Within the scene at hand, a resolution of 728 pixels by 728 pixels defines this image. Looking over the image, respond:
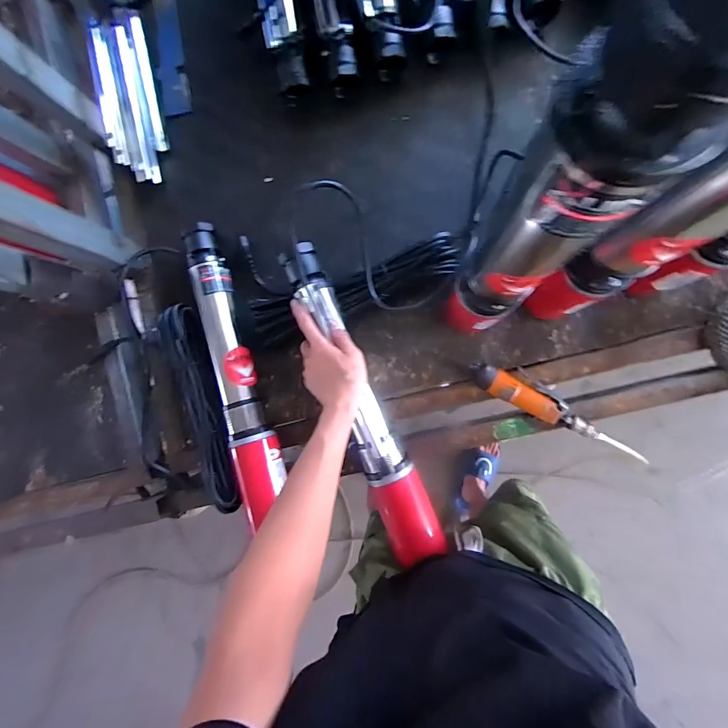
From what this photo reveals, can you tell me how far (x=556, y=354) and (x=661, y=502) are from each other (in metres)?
1.178

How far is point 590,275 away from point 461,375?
25.4 centimetres

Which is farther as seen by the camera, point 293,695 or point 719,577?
point 719,577

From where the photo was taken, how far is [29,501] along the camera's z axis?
68.3cm

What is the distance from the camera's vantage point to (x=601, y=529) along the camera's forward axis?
147.4cm

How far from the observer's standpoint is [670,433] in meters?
1.243

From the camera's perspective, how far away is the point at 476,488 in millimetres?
1257

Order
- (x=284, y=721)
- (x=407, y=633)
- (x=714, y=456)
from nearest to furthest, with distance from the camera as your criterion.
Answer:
(x=284, y=721), (x=407, y=633), (x=714, y=456)

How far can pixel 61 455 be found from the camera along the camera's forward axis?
0.695m

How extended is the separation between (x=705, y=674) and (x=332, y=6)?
6.837ft

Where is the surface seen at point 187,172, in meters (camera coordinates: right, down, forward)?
(-0.316, -0.342, 0.669)

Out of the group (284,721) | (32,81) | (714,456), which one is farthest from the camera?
(714,456)

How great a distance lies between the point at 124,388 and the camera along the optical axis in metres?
0.662

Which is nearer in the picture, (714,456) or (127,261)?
(127,261)

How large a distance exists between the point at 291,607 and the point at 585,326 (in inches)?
21.39

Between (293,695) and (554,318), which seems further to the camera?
(554,318)

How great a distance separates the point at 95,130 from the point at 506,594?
929 millimetres

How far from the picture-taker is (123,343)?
0.665 metres

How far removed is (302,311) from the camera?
52.3cm

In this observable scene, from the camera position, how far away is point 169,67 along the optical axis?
0.692 metres

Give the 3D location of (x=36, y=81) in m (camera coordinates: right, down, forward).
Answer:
(-0.472, -0.407, 0.539)

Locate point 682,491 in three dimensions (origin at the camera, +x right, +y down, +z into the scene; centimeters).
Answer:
(108.6, 43.4, 127.8)

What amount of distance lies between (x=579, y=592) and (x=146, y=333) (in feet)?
2.530
